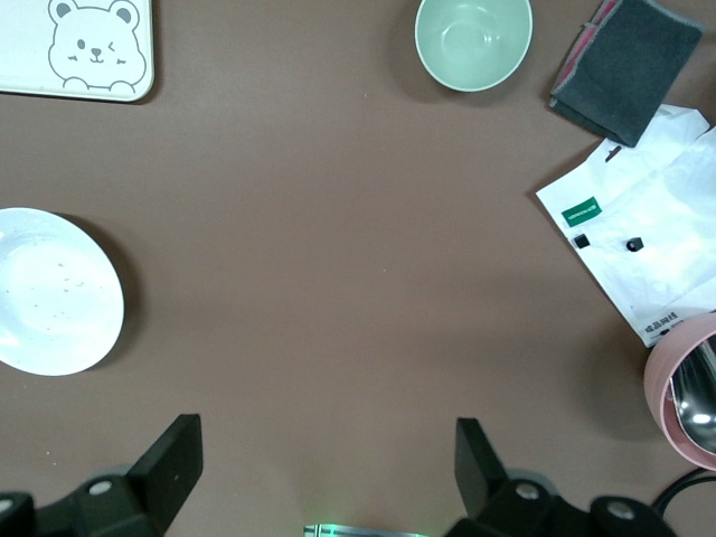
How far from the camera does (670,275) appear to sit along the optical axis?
1.786 ft

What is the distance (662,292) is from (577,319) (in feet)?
0.356

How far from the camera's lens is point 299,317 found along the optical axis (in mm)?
581

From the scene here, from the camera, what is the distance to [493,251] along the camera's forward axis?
55.1cm

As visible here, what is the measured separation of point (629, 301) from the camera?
557 mm

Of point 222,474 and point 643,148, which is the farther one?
point 222,474

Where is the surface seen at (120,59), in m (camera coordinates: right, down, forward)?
(-0.285, -0.250, 0.508)

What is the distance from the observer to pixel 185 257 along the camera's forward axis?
22.32 inches

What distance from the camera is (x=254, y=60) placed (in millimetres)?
506

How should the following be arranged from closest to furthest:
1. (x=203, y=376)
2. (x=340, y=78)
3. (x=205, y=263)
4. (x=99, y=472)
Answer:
(x=340, y=78) → (x=205, y=263) → (x=203, y=376) → (x=99, y=472)

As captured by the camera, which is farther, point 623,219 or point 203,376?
point 203,376

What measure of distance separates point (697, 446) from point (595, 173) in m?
0.361

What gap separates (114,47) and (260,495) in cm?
63.7

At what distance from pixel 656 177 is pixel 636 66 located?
0.131m

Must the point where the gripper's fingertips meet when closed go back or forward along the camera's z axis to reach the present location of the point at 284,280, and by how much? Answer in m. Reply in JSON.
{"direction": "forward", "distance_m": 0.406}

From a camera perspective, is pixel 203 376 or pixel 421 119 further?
pixel 203 376

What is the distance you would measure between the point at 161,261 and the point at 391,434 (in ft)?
1.302

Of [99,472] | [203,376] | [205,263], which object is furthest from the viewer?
[99,472]

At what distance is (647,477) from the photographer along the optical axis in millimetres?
623

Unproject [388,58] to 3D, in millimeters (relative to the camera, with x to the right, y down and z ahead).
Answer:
(32, -246, 501)

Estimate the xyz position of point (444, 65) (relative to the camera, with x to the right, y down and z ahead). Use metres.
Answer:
(0.095, -0.232, 0.488)

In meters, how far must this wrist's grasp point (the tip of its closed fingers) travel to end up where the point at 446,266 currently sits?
0.418

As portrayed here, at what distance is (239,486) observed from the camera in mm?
650

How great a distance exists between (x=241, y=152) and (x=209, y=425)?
1.278 feet

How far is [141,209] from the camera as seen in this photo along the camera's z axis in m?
0.554

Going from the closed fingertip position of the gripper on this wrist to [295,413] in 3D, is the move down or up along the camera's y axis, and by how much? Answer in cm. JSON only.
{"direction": "down", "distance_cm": 14.4}

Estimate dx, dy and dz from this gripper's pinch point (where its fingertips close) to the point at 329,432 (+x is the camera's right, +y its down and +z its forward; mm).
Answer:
(-35, 174, 459)
